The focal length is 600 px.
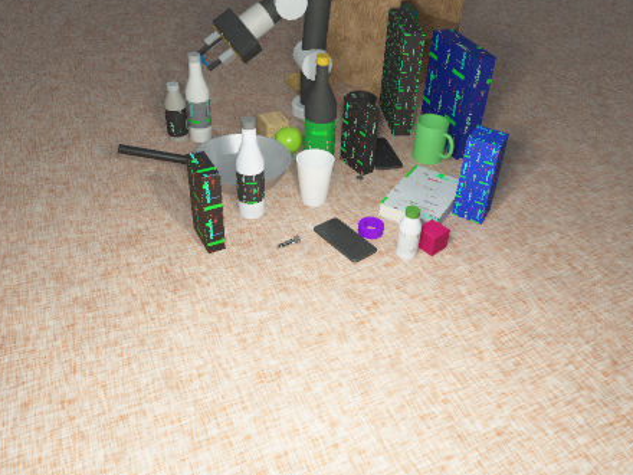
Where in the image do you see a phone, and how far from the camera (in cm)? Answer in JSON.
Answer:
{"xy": [386, 156], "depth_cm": 156.3}

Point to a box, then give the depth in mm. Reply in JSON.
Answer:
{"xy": [358, 134], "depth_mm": 1447}

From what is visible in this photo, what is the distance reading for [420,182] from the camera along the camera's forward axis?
1423 mm

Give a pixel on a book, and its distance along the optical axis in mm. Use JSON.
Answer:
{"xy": [423, 195], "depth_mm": 1380}

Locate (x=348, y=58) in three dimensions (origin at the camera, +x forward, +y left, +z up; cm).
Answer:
(187.2, -10.2, 56.6)

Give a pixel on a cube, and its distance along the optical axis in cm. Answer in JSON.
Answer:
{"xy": [433, 238], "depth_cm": 123.4}

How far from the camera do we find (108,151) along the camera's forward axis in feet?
5.066

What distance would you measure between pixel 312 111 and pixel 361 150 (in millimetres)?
164

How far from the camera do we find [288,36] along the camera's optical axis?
2.232 meters

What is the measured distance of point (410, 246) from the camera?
4.039 ft

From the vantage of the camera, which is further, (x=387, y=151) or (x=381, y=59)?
(x=381, y=59)

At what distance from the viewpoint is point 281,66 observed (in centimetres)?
200.9

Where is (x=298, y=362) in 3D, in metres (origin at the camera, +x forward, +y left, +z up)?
(1.037, 0.030, -0.211)

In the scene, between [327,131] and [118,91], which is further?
[118,91]

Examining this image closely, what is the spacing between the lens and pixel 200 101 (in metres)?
1.526

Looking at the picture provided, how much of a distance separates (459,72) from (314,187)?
48.8 centimetres

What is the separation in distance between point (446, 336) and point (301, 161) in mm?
526

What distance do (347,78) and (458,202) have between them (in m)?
0.741

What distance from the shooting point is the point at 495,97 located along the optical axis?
6.214 ft

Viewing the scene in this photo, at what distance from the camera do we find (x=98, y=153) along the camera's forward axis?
1.537 m

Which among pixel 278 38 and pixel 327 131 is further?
pixel 278 38
